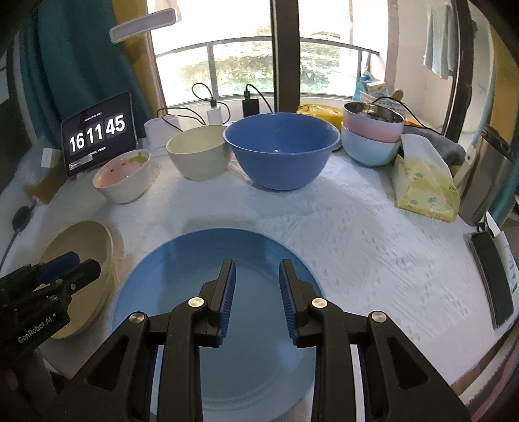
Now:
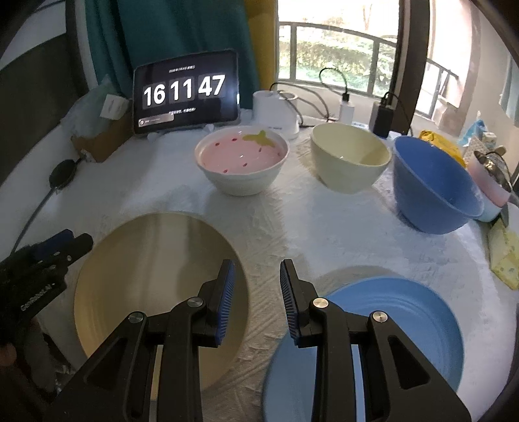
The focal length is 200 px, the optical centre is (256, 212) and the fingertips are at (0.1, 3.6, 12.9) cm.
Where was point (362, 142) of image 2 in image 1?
[213, 135]
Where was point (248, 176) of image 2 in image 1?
[118, 185]
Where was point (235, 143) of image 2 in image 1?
[124, 166]
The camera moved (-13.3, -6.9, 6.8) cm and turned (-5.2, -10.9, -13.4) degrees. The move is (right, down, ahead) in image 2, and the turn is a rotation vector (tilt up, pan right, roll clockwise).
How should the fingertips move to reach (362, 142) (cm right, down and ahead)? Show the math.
Match in image 1: (213, 135)
Lens distortion: too large to triangulate
Depth ≈ 27.0 cm
Right of the camera ≈ 16.8 cm
Down from the camera ≈ -11.1 cm
From the fingertips = (right, down, depth) − fingertips = (16.8, -11.1, 27.0) − (0.1, 3.6, 12.9) = (16.7, -14.7, 14.1) cm
Between the fingers? no
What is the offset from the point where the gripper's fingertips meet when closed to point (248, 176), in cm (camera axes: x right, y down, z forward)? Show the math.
Match in image 1: (118, 185)
Lens distortion: too large to triangulate
Depth ≈ 20.6 cm
Right of the camera = (x − centre x) × depth ÷ focal length = (248 − 256) × 20.6 ÷ 200 = -0.8 cm
Down from the camera = (y − centre y) × depth ÷ focal length = (176 − 212) × 20.6 ÷ 200 = -3.7 cm
From the fingertips = (right, down, depth) − fingertips = (-0.8, -3.7, 20.6) − (0.1, 3.6, 12.9) = (-0.9, -7.3, 7.7) cm
Between the fingers? no
